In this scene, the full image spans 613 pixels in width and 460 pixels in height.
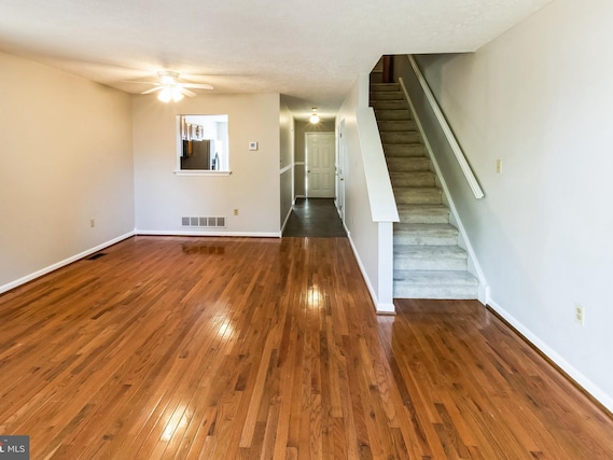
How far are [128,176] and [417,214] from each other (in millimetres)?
4451

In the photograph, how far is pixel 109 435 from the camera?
180cm

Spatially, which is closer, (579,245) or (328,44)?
(579,245)

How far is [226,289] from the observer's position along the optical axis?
3.88 metres

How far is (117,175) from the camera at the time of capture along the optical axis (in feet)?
19.2

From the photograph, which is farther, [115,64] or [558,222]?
[115,64]

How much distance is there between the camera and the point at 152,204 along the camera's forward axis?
6.42 m

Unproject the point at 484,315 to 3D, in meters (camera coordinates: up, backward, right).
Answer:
(-0.70, -3.30, 1.46)

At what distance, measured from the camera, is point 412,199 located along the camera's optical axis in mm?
4628

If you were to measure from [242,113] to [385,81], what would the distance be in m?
3.08

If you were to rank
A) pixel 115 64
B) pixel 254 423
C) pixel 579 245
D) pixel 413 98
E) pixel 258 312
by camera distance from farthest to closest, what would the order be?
pixel 413 98 > pixel 115 64 > pixel 258 312 > pixel 579 245 > pixel 254 423

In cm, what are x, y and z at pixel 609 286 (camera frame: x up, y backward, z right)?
(-29, -206, 154)

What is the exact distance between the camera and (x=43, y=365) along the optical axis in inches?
94.5

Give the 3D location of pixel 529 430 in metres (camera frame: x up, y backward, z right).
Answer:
(-0.94, -1.88, 1.04)

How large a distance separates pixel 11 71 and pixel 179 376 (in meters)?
3.41

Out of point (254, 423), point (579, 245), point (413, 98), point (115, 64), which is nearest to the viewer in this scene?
point (254, 423)

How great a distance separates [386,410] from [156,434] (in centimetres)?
111

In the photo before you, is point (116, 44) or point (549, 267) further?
point (116, 44)

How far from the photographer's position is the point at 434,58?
15.7 ft

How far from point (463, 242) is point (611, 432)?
2.27 m

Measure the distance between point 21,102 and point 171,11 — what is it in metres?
2.28

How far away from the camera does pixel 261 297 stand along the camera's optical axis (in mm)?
3651

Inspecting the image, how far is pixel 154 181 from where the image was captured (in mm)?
6355
